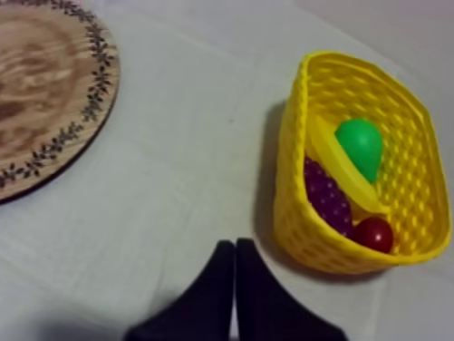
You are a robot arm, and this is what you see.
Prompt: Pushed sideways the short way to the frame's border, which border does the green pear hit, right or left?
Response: Right

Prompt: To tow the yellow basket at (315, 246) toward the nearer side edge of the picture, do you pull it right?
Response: Yes

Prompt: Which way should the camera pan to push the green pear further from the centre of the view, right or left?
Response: Left

